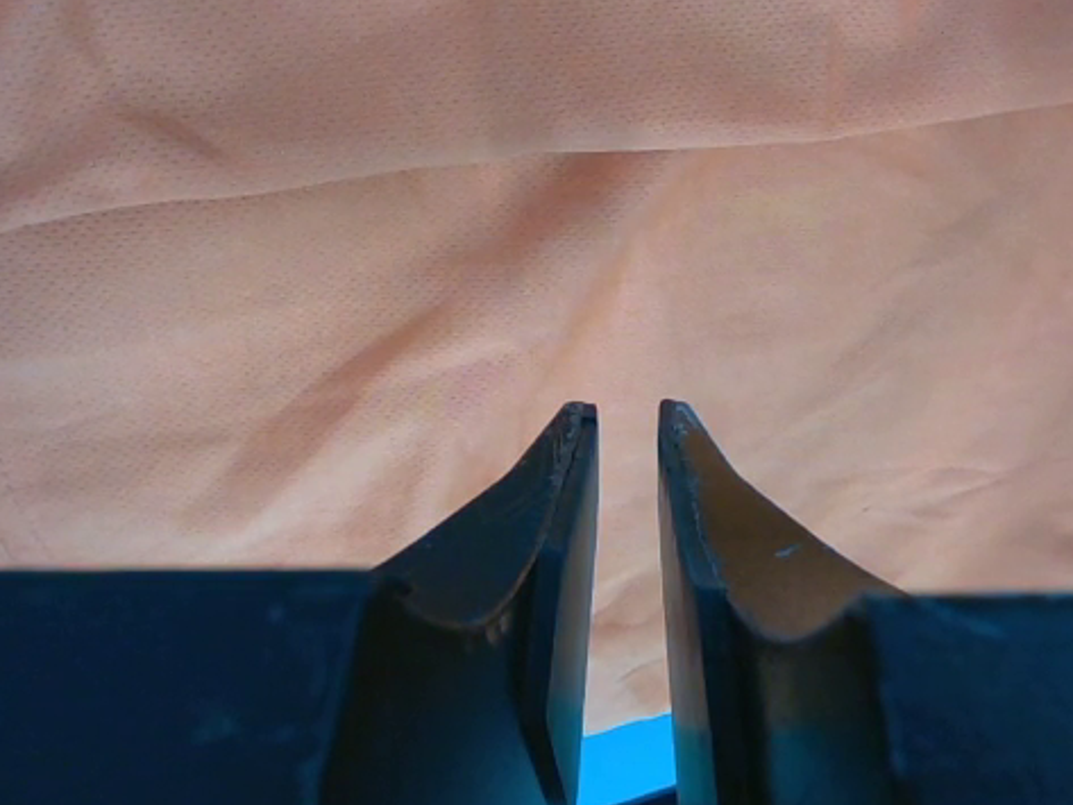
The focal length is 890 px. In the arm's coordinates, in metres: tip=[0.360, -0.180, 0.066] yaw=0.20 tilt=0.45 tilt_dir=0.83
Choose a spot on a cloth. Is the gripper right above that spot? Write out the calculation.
Cloth: pixel (352, 116)
Going straight down, the gripper lands at: (542, 277)
Error right in the picture ≈ -0.032 m
Error up in the picture ≈ 0.043 m
Picture right, in the arm's axes = (cos(yaw), sin(yaw)) = (cos(0.20), sin(0.20)) = (0.980, 0.199)
Picture up, in the arm's axes = (-sin(yaw), cos(yaw)) = (-0.199, 0.980)
Move = error right × picture right + error up × picture up = -0.032 × (0.980, 0.199) + 0.043 × (-0.199, 0.980) = (-0.040, 0.036) m
Goal = tip + move = (0.360, -0.180) + (-0.040, 0.036) = (0.320, -0.144) m
Distance to move = √((-0.040)² + 0.036²) = 0.054 m
Lined up (within 0.02 m)? 0.054 ≥ 0.02, so no
